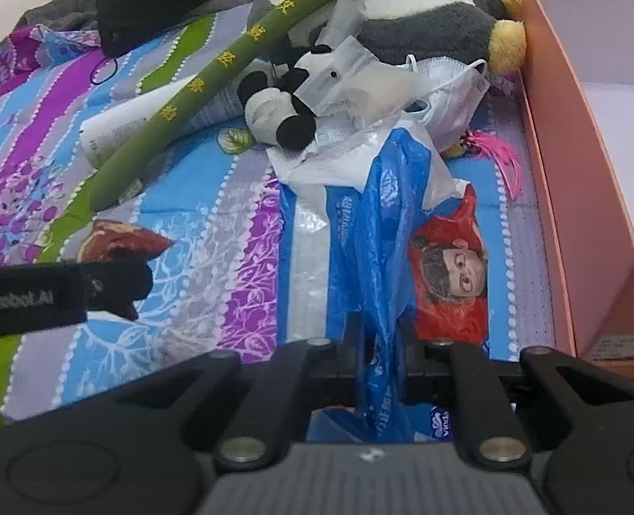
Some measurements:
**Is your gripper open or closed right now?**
It looks mostly closed, with its jaws pinched around the blue plastic.

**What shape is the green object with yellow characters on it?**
It's long, straight and cylindrical, like a rod.

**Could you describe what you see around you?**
I'm over a bed or similar surface covered in a colorful striped, patterned fabric. In front of me are blue and red plastic packaging, a black and white panda plush, a face mask and a long green stick-like object with yellow characters on it. A pinkish-orange box stands along the right side.

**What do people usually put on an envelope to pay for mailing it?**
A postage stamp

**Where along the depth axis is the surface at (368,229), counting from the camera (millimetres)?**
141

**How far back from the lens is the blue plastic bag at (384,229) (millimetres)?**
142

